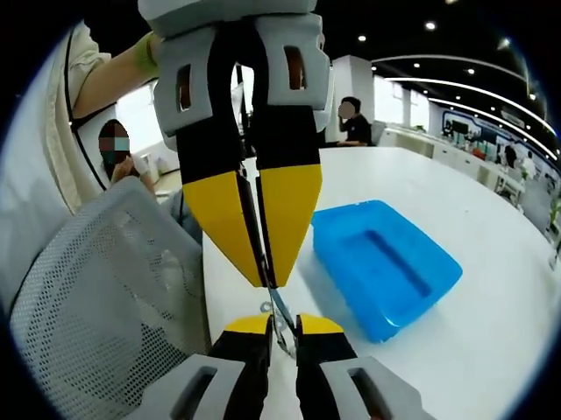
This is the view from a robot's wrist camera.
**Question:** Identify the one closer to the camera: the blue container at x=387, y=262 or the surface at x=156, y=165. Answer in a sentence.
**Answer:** In this photo, of the blue container at x=387, y=262 and the surface at x=156, y=165, the one closer to the camera is the blue container at x=387, y=262.

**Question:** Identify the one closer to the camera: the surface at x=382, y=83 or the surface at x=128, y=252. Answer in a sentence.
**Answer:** In this photo, of the surface at x=382, y=83 and the surface at x=128, y=252, the one closer to the camera is the surface at x=128, y=252.

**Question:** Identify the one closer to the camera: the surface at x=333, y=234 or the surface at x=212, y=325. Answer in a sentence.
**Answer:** In this photo, of the surface at x=333, y=234 and the surface at x=212, y=325, the one closer to the camera is the surface at x=212, y=325.

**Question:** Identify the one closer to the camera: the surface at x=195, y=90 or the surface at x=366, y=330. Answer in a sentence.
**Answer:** In this photo, of the surface at x=195, y=90 and the surface at x=366, y=330, the one closer to the camera is the surface at x=195, y=90.

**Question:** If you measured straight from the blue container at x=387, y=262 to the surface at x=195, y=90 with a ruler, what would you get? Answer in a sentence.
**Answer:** The distance separating the blue container at x=387, y=262 and the surface at x=195, y=90 is roughly 25.6 cm.

